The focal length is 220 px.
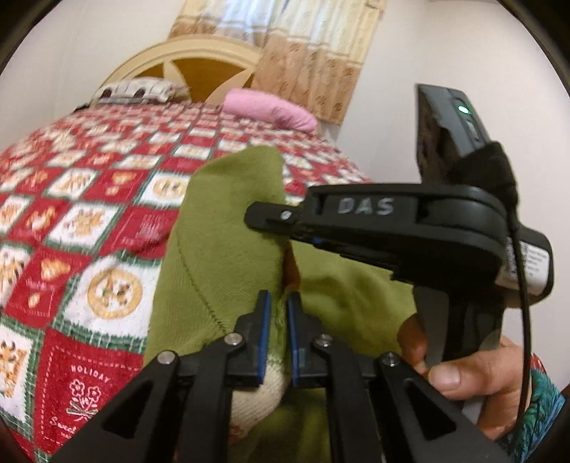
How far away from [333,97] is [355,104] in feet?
0.80

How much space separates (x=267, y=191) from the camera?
0.491ft

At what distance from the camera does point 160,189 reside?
27.0cm

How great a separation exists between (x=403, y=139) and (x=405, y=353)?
75.89 inches

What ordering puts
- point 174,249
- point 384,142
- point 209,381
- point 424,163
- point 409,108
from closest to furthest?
point 209,381 → point 424,163 → point 174,249 → point 409,108 → point 384,142

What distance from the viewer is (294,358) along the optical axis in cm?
7.0

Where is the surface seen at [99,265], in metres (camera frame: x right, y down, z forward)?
(-0.161, 0.020, 0.147)

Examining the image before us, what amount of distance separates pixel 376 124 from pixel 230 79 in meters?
1.26

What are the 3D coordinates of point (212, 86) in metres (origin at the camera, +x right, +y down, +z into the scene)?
(-0.461, -1.093, 1.187)

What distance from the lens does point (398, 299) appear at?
0.664ft

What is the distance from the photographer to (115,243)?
0.576 feet

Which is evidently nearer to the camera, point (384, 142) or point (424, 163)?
point (424, 163)

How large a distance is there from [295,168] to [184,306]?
0.48m

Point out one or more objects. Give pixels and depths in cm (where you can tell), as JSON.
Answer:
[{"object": "olive-green knitted sweater", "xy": [228, 249], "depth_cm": 13.0}, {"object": "red-and-white patchwork holiday quilt", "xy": [71, 221]}]

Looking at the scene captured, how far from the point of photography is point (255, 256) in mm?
130

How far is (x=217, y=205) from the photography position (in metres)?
0.15

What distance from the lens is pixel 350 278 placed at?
0.21 m

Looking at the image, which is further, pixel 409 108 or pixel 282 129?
pixel 409 108
